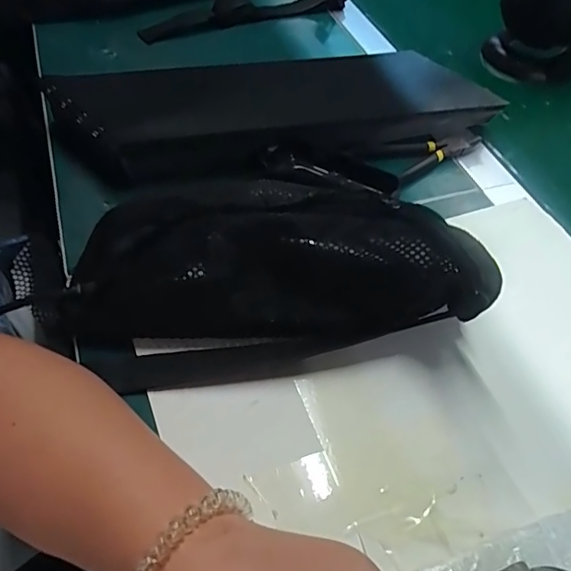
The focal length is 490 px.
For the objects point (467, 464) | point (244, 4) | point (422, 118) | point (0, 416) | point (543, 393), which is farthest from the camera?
point (244, 4)

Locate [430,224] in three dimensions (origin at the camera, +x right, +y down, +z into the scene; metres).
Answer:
(0.085, -0.036, 0.286)

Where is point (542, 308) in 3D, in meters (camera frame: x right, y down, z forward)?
(0.187, 0.016, 0.355)

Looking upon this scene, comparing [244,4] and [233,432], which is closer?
[233,432]

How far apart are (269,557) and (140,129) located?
0.32 m

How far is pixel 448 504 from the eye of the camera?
269 mm

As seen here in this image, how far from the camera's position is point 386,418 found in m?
0.30

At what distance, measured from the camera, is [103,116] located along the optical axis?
0.39 metres

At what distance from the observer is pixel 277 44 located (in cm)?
60.0

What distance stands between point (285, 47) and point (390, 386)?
47.1 cm

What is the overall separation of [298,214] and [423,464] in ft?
0.54

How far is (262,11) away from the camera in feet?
1.90

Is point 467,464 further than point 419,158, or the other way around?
point 419,158

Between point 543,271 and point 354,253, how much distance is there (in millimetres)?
167

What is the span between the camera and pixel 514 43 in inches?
22.87

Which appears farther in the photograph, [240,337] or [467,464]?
[240,337]

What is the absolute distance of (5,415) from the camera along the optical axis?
0.23 metres

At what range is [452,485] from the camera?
27.6 centimetres

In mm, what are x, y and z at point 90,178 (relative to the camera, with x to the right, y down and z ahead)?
(-154, -85, 386)

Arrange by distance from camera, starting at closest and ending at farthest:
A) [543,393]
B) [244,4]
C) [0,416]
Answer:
[0,416] → [543,393] → [244,4]

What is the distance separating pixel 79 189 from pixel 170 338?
0.520 ft

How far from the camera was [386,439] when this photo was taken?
0.950ft

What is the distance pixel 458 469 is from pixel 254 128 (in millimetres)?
287
